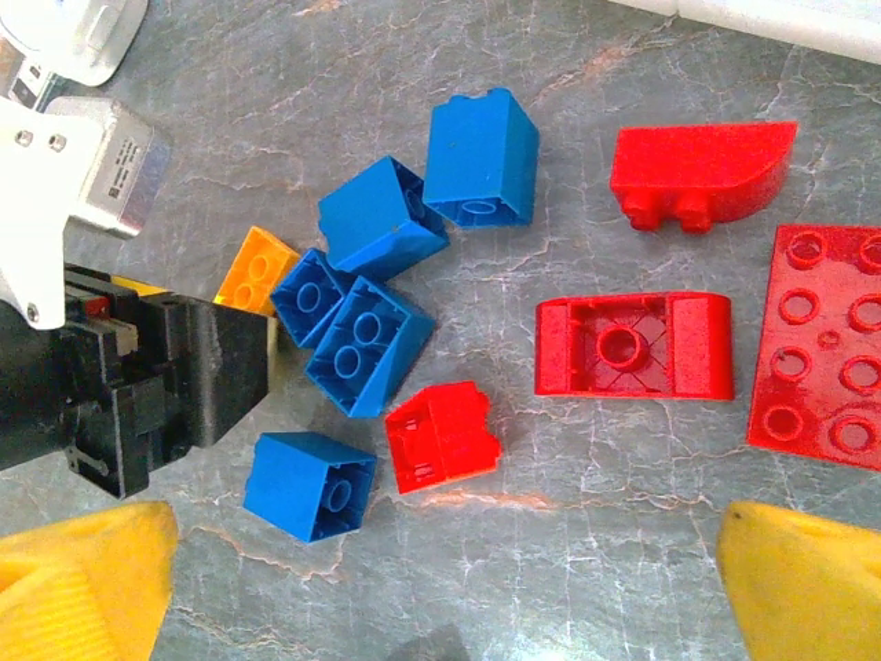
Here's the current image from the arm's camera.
- Seen from the camera, does reaching the blue lego seen at [310, 481] from its left put the hand between the studded blue plastic brick seen at [482, 168] and the blue lego seen at [310, 481]?
- No.
- When shrinking the frame from the right edge only, which survives the crop longest, the studded blue plastic brick seen at [482, 168] or the blue lego seen at [310, 481]?
- The blue lego.
